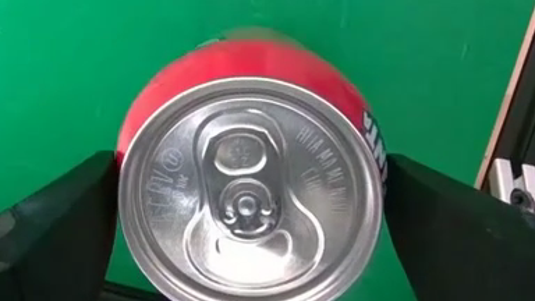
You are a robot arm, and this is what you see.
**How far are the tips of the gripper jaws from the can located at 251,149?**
Approx. 19 mm

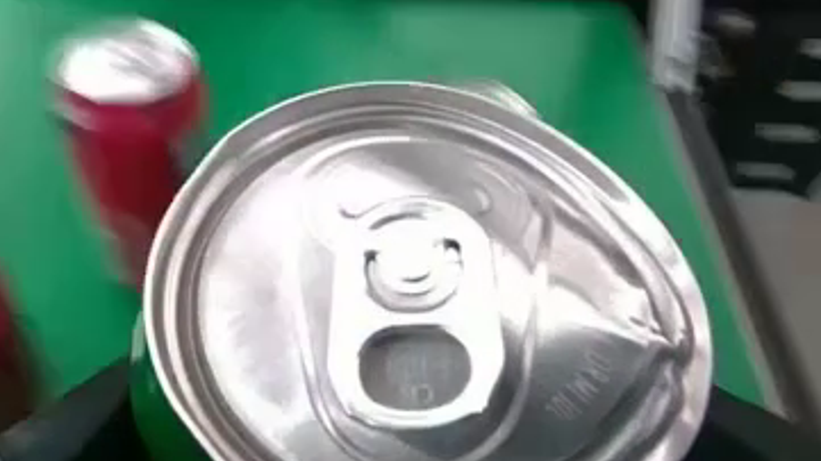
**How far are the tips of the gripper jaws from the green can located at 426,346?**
Approx. 41 mm

